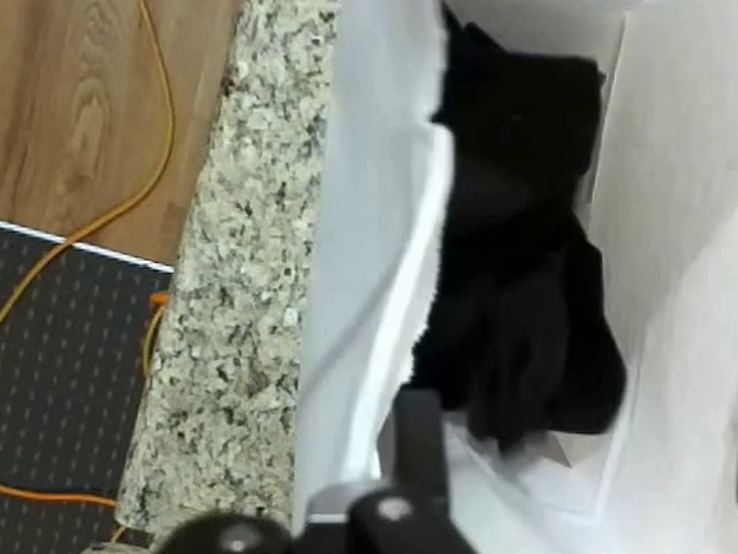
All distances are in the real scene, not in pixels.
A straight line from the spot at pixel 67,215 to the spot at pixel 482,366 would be 1.01 metres long.
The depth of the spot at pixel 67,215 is 1.38 metres.
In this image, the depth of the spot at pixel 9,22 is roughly 1.35 metres.
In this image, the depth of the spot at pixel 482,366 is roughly 0.49 metres.
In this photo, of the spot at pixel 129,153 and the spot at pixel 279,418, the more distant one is the spot at pixel 129,153.
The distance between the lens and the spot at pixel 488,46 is 0.52 metres.
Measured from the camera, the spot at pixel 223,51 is 1.36 metres away.
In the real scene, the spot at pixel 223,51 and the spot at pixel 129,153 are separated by 0.18 metres, point to point.
